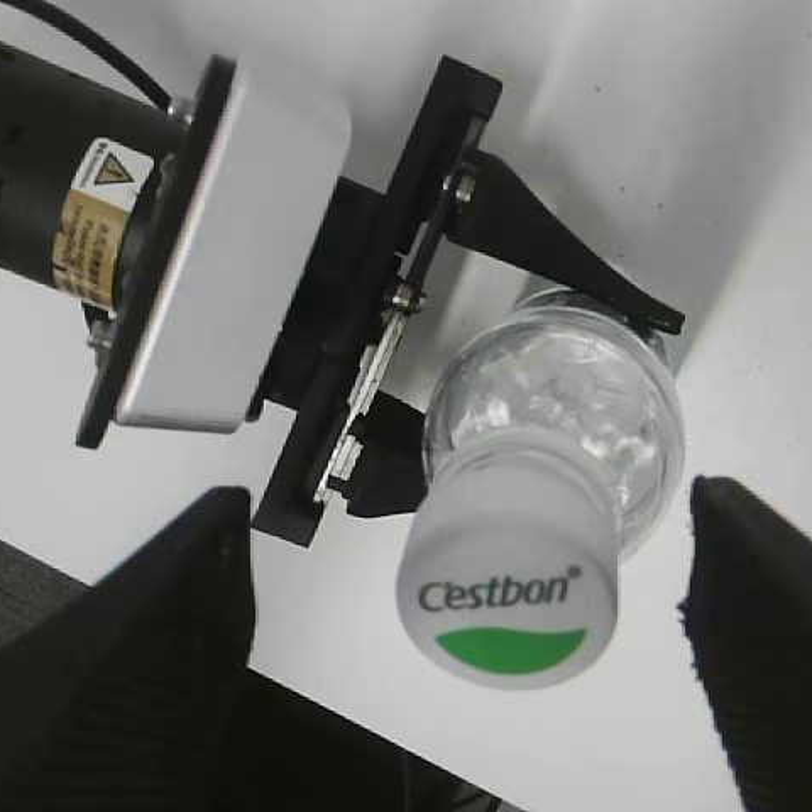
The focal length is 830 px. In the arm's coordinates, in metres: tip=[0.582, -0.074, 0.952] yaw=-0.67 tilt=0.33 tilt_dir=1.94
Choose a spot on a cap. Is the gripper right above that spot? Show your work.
Cap: at (511, 586)
Spot straight below the gripper: (471, 548)
Gap right in the picture ≈ 0.007 m
Gap up in the picture ≈ -0.001 m
Picture right, in the arm's axes = (cos(yaw), sin(yaw)) = (cos(-0.67), sin(-0.67)) = (0.784, -0.621)
Picture up, in the arm's axes = (-sin(yaw), cos(yaw)) = (0.621, 0.784)
Move = gap right × picture right + gap up × picture up = 0.007 × (0.784, -0.621) + (-0.001) × (0.621, 0.784) = (0.005, -0.005) m
Target = tip + move = (0.582, -0.074) + (0.005, -0.005) = (0.587, -0.079) m
Length of the move = √(0.005² + (-0.005)²) = 0.007 m
Lined up (within 0.02 m)? 0.007 < 0.02, so yes
